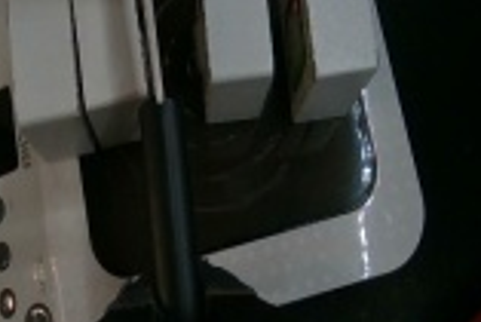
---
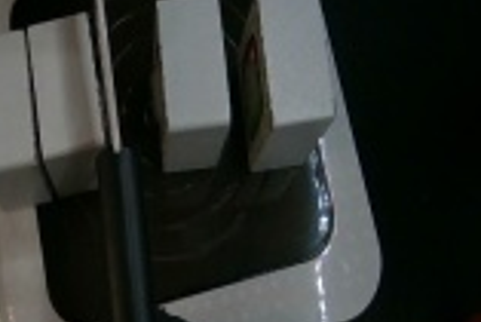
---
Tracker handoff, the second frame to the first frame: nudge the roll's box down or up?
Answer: up
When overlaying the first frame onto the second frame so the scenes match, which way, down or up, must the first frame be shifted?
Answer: down
